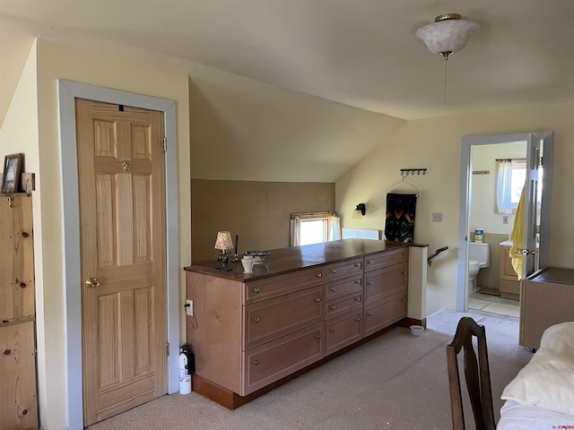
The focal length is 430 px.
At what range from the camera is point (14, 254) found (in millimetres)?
2387

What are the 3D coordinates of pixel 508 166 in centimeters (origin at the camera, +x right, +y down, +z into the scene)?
(292, -65, 570)

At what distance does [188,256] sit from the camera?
2.99m

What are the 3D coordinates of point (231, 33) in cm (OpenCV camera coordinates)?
(-29, -96, 228)

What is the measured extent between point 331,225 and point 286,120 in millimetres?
2185

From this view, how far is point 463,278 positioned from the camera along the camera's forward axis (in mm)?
4812

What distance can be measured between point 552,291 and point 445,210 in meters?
1.61

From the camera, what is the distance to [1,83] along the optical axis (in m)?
2.50

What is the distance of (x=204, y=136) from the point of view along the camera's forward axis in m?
3.64

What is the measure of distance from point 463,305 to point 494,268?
1359 millimetres

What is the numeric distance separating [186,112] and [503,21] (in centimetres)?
193

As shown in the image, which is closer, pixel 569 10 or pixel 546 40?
pixel 569 10

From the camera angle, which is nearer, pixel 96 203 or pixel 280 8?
pixel 280 8

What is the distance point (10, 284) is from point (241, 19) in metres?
1.89

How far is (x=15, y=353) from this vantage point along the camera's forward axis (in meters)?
2.41

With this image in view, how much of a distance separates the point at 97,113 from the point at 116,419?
1819 mm

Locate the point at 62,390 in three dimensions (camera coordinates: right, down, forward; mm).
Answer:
(-1260, 983, 2420)

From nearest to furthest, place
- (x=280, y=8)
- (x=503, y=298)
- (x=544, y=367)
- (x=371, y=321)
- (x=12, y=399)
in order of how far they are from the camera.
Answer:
1. (x=544, y=367)
2. (x=280, y=8)
3. (x=12, y=399)
4. (x=371, y=321)
5. (x=503, y=298)

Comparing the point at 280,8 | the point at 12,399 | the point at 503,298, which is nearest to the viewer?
the point at 280,8

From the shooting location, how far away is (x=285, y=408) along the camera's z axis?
2.75 metres

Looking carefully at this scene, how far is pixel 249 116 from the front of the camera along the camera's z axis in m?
3.65

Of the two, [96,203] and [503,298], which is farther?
[503,298]

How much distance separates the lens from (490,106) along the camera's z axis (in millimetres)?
4297
